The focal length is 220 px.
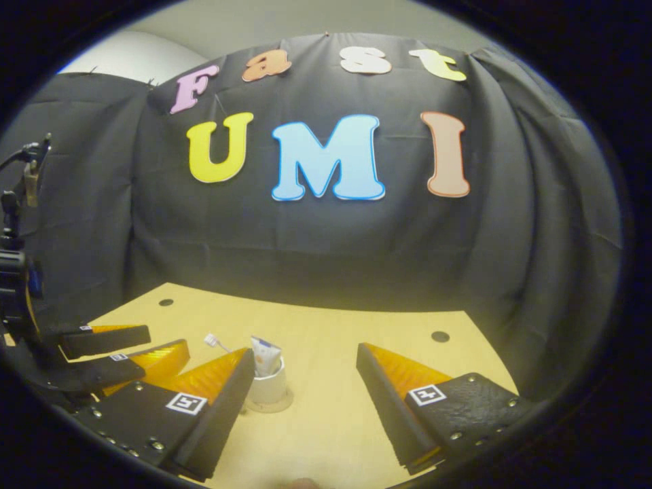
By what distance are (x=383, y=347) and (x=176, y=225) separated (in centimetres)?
87.5

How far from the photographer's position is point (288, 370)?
363 millimetres

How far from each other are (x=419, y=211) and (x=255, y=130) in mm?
609

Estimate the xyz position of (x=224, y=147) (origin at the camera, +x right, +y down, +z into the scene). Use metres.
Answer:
(-0.357, -0.412, 0.658)

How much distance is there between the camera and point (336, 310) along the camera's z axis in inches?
24.58

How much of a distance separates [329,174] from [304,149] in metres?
0.124

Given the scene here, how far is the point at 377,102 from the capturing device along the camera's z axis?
1.709 feet

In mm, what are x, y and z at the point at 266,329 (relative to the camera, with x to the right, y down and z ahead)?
(-147, 248, 502)

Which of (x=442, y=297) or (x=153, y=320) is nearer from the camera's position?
(x=153, y=320)

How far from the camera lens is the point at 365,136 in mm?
543

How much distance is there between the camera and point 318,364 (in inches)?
15.30

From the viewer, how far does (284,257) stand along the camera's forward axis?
685 millimetres

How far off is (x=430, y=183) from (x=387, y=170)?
0.124m

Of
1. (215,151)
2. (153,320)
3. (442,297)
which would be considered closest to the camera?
(153,320)

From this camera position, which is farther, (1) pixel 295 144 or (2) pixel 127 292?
(2) pixel 127 292

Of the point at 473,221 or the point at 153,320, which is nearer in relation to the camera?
the point at 153,320

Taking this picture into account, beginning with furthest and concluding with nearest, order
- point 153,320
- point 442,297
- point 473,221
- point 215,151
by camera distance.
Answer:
1. point 215,151
2. point 442,297
3. point 473,221
4. point 153,320

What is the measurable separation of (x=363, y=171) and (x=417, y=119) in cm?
26.6

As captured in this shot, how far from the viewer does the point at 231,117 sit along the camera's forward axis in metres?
0.629

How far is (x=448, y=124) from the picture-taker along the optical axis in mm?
473

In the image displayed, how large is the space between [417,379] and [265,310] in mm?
577

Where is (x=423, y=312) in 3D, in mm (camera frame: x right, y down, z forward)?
(315, 236, 609)

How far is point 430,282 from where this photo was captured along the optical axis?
589 mm
